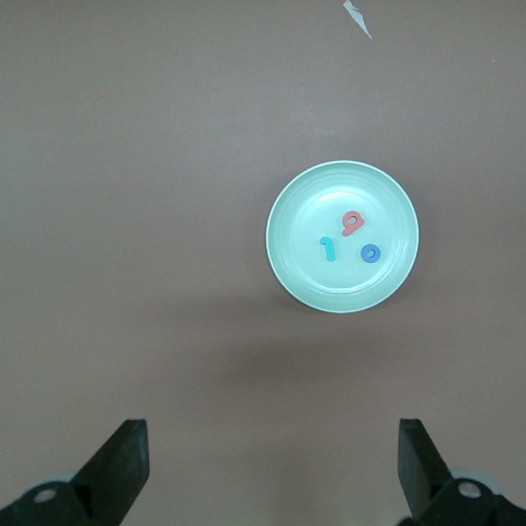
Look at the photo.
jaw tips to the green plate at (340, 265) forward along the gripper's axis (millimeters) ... 413
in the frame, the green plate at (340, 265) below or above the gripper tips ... above
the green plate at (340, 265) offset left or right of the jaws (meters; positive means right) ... +0.062
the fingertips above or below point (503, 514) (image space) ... above
